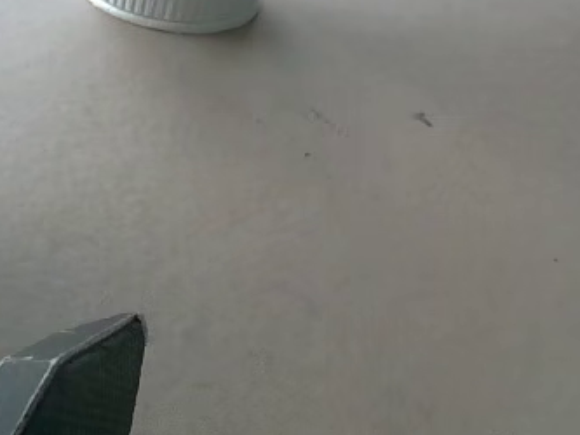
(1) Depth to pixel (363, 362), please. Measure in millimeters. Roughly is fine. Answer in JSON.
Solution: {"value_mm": 151}
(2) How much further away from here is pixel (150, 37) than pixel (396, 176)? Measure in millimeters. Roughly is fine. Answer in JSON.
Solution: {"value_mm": 40}
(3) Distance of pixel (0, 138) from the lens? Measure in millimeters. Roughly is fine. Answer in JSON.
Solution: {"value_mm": 191}
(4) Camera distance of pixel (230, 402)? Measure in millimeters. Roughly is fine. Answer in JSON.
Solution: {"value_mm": 137}
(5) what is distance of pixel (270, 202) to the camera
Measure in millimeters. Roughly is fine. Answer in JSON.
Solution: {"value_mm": 189}
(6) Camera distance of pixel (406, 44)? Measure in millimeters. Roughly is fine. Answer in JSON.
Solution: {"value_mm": 278}
